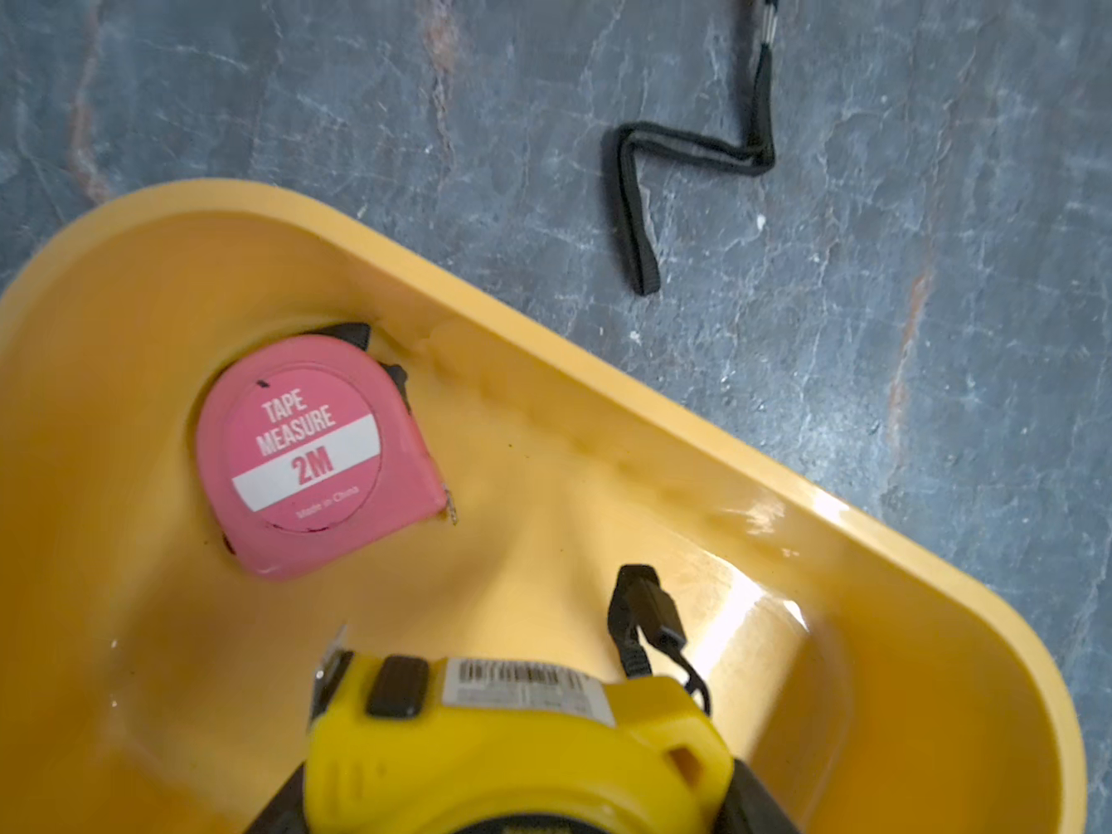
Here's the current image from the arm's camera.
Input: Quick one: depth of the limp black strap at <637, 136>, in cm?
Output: 17.0
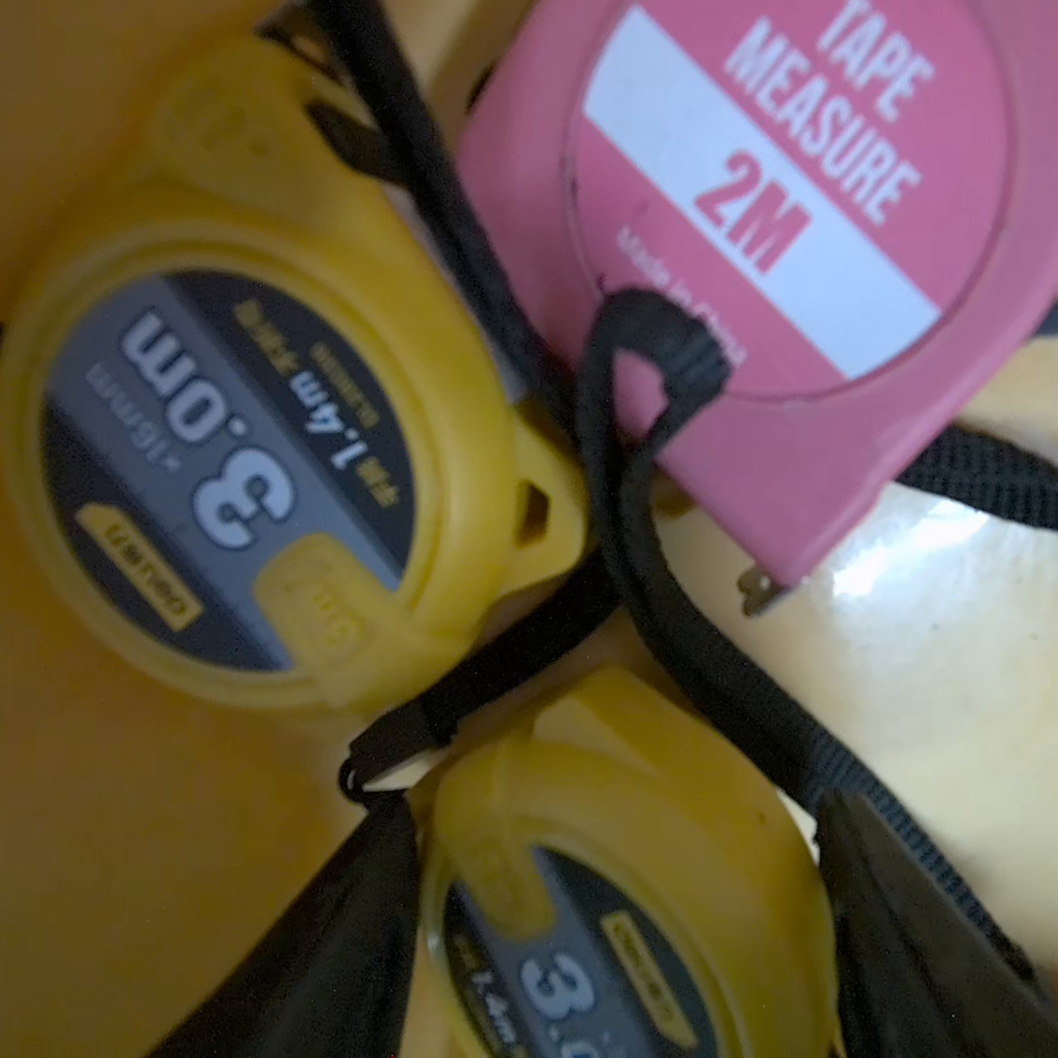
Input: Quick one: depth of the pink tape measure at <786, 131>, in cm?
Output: 5.9
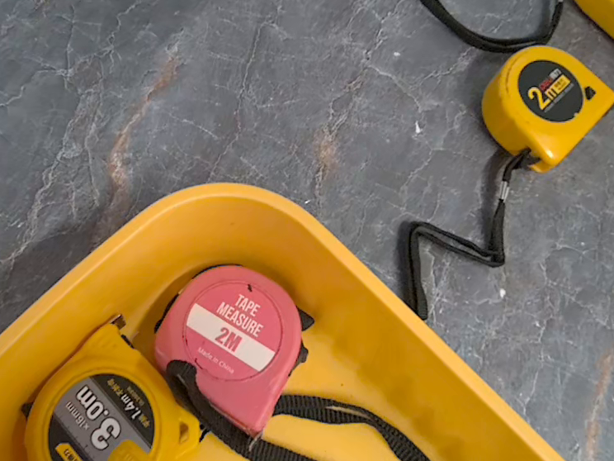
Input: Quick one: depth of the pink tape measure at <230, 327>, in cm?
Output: 23.4
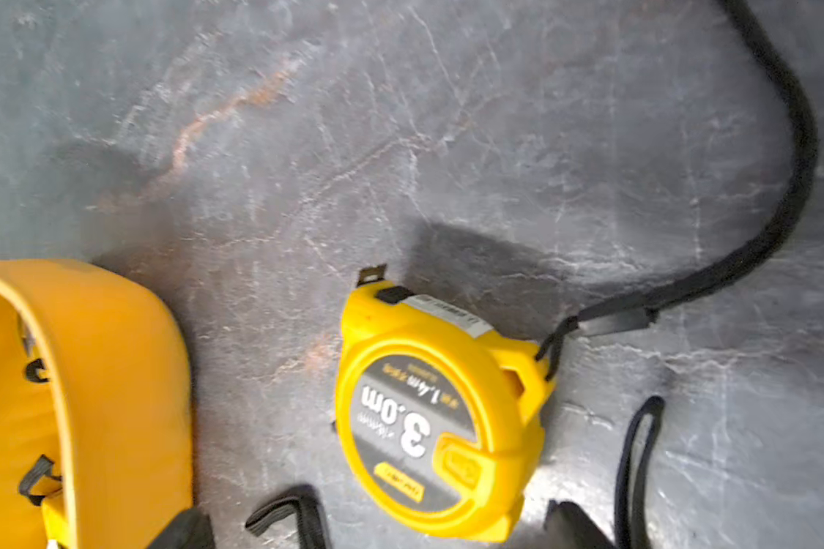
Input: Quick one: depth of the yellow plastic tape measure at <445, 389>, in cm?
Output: 12.9
